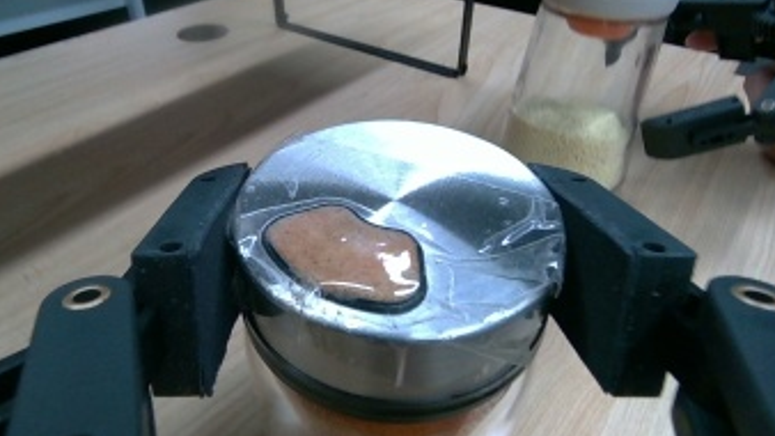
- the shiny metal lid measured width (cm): 5
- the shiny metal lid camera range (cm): 8
